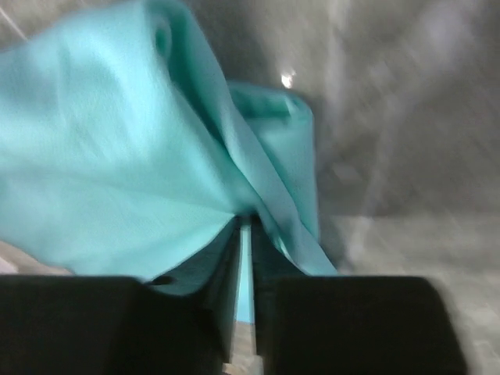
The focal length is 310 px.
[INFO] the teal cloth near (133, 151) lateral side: left
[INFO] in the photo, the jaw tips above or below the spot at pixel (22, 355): above
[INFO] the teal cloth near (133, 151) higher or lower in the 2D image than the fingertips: higher
